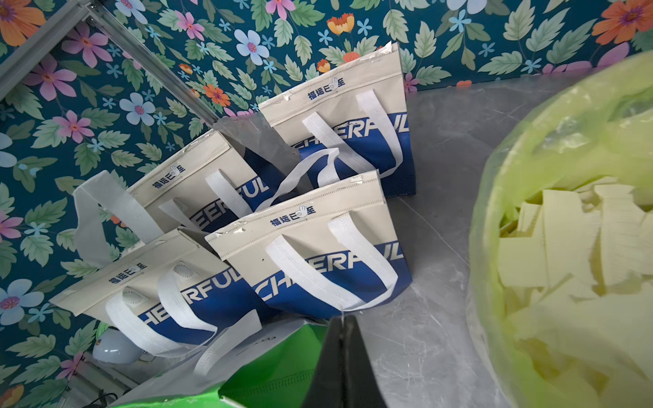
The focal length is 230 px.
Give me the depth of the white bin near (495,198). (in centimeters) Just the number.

12.6

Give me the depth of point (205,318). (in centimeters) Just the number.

34.9

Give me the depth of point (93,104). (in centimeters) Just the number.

57.4

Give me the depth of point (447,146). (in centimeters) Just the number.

47.8

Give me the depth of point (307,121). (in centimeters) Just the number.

32.8

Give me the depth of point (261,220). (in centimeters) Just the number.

24.5

